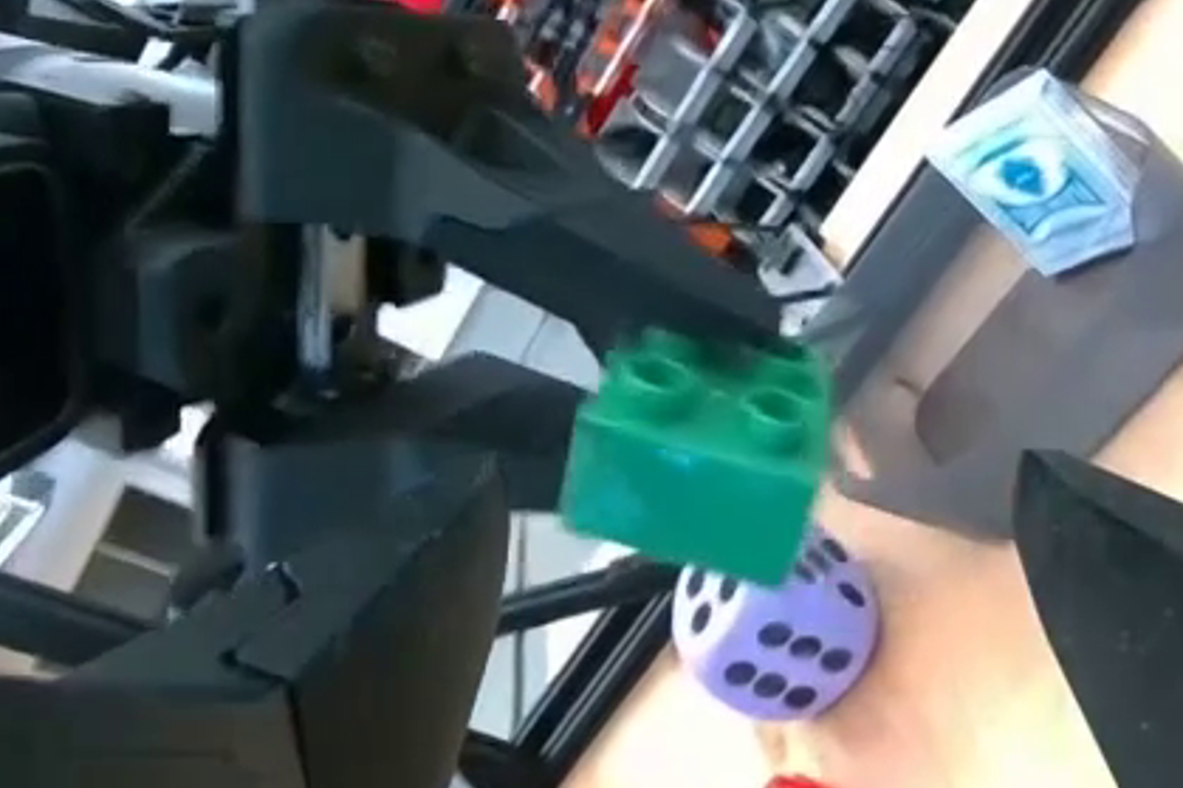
From the viewpoint of this photo, the green brick is 12 centimeters away.
